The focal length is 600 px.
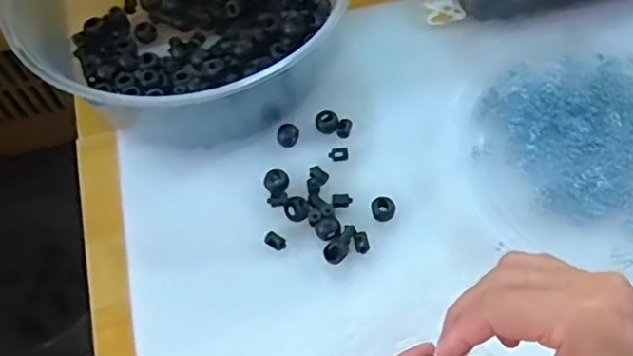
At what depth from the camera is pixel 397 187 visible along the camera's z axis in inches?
17.76

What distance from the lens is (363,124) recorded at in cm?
48.0

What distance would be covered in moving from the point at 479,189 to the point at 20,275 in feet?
3.153

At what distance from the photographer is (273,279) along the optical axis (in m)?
0.423

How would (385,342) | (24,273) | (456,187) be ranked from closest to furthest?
(385,342) < (456,187) < (24,273)

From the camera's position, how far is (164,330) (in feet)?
1.333

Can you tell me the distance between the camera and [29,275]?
114.4 centimetres

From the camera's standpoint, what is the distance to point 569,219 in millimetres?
430

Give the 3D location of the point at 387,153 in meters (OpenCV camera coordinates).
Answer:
(0.055, -0.019, 0.466)

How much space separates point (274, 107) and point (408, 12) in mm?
158

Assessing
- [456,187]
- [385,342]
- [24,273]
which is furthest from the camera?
[24,273]

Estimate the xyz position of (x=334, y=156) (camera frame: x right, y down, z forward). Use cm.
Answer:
(1.4, -1.6, 46.8)

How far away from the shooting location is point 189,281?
0.421m

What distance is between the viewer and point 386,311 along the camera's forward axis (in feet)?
1.347

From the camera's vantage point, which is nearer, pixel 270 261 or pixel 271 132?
pixel 270 261

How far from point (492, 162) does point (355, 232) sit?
0.122 metres

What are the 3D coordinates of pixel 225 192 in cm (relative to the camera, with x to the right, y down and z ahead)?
(-6.6, 1.1, 45.6)

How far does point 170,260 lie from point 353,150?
0.157 metres

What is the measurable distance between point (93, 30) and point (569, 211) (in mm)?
411

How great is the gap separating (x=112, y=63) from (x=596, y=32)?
412 millimetres

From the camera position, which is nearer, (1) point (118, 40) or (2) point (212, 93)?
(2) point (212, 93)

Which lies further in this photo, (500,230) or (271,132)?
(271,132)

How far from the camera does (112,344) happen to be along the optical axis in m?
0.421
